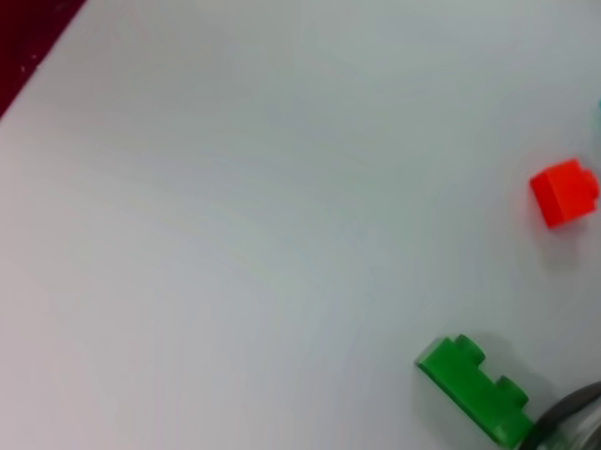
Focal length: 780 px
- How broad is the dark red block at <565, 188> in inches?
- ~0.7 inches.
